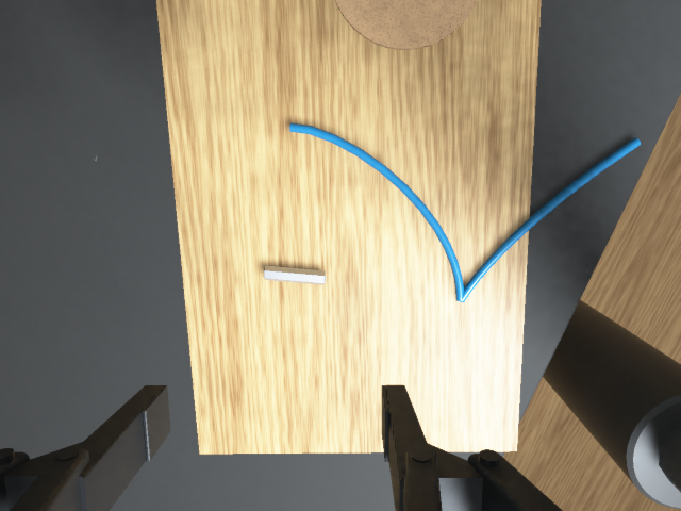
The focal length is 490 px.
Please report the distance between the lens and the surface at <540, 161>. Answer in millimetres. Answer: 313
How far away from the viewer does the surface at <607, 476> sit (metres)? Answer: 1.319
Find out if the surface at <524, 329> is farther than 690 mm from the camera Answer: nope
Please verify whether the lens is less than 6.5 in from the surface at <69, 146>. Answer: nope
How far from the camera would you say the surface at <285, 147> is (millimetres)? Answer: 315
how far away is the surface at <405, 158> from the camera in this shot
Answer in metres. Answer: 0.314
